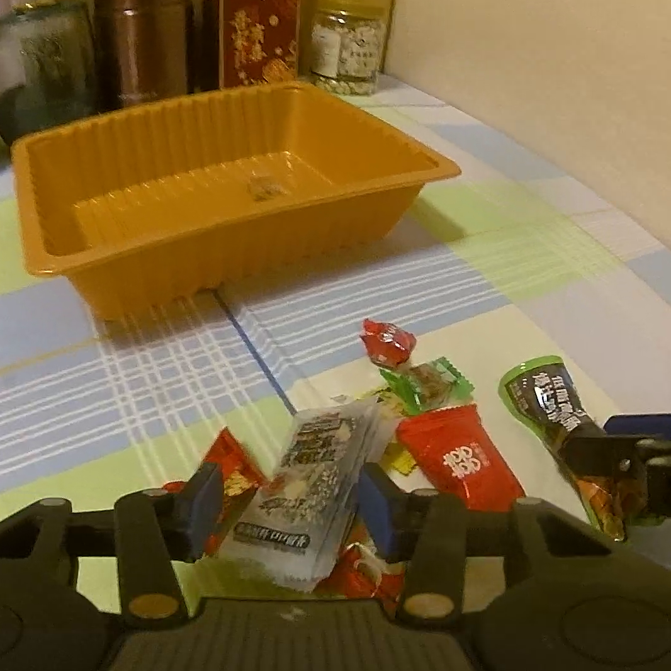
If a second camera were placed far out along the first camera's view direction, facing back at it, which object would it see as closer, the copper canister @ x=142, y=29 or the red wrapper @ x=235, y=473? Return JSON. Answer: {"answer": "the copper canister"}
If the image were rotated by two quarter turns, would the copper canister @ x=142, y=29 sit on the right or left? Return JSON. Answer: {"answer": "right"}
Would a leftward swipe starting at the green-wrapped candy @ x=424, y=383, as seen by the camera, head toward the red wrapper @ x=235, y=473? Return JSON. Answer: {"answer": "yes"}
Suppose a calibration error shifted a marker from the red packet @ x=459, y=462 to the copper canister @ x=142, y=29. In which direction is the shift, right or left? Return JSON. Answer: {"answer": "left"}
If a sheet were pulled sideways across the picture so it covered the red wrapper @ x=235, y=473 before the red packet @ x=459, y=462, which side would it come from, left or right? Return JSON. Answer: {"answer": "left"}
